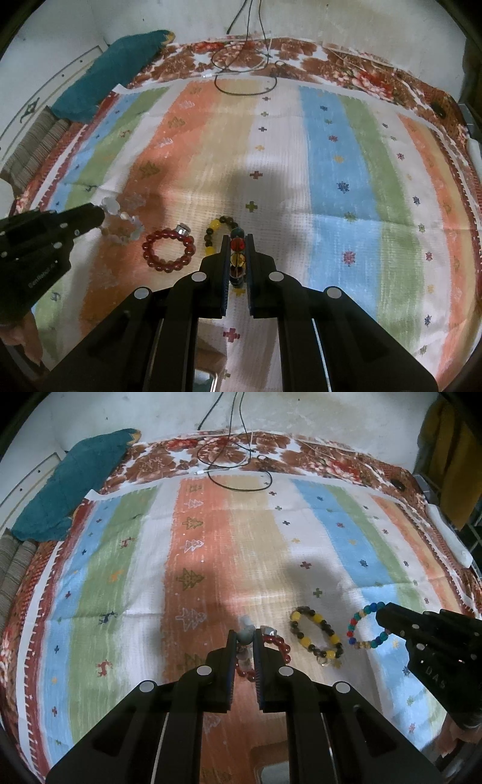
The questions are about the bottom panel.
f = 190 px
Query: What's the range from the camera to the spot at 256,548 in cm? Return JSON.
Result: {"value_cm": 31.4}
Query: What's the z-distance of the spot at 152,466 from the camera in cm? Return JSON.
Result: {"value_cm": 48.1}
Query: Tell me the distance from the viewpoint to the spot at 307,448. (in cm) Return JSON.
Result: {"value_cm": 58.2}
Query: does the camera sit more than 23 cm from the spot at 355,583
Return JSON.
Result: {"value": true}
